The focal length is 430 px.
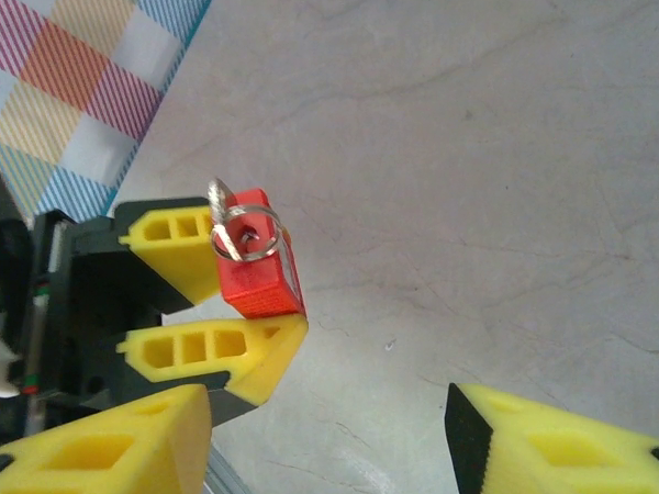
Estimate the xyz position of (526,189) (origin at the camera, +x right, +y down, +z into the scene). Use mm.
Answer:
(135, -39, 296)

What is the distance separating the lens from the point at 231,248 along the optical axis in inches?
5.42

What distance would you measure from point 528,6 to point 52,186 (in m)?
0.639

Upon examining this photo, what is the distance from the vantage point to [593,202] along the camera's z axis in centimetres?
26.9

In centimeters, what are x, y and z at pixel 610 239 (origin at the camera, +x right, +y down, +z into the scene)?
(16.7, -0.4, 25.9)

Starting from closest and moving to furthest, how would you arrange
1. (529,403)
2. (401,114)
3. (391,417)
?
(529,403) < (391,417) < (401,114)

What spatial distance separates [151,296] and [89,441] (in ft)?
0.447

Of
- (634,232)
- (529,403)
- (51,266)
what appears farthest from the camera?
(634,232)

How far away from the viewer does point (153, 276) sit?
0.184m

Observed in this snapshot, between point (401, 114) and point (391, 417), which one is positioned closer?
point (391, 417)

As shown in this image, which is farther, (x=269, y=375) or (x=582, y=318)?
(x=582, y=318)

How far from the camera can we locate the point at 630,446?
6.5cm

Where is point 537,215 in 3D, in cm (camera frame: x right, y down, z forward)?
(13.8, -2.1, 28.7)

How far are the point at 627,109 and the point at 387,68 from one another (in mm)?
202

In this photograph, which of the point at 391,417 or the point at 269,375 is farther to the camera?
the point at 391,417

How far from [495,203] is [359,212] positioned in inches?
4.43

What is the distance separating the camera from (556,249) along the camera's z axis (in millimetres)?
274

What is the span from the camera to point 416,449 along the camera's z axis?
288 millimetres

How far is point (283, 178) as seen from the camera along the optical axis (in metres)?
0.439

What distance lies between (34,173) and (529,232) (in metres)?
0.641

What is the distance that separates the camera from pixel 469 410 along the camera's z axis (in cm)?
7.9

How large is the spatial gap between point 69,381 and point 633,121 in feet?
1.078

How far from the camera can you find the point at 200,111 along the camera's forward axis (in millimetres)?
572
